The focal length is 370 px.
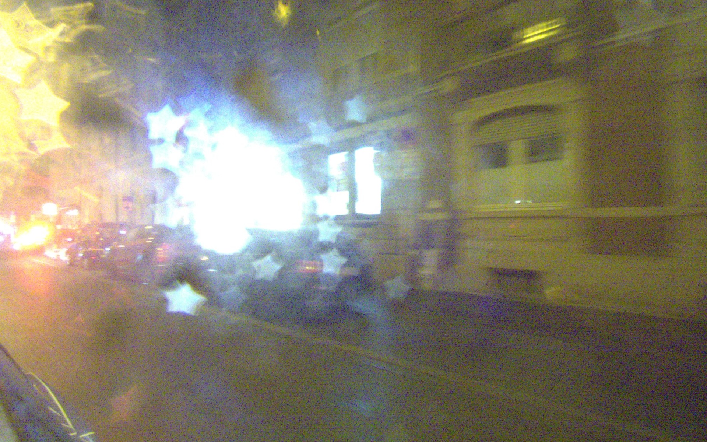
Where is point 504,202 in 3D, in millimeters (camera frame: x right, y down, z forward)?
(3206, -346, 7527)

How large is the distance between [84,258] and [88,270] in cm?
56

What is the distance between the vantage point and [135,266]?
9534 mm

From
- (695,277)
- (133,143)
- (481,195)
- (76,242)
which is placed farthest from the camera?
(133,143)

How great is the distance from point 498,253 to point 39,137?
54.8 meters

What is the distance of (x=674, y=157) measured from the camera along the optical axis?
220 inches

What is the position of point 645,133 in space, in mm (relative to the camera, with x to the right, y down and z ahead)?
(4712, -1320, 5824)

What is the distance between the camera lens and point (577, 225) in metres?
6.38

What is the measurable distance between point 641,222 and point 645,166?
871 millimetres

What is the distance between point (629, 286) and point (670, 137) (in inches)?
91.6

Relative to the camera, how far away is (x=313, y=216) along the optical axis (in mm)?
10617

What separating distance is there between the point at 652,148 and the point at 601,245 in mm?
1647

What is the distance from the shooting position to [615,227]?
19.9 feet

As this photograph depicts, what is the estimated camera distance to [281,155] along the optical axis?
11.9 metres

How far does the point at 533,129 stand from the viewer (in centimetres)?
713

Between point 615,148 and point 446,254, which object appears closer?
point 615,148

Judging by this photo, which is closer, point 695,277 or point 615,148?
point 695,277

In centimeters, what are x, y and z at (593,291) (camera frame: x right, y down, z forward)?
(410, 116, 613)

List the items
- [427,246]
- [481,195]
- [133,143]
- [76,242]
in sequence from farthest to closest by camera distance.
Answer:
[133,143], [76,242], [427,246], [481,195]

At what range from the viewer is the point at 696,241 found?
5.39 metres

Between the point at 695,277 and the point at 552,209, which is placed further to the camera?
the point at 552,209

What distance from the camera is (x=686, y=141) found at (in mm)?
5483

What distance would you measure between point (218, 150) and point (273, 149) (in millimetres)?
3648
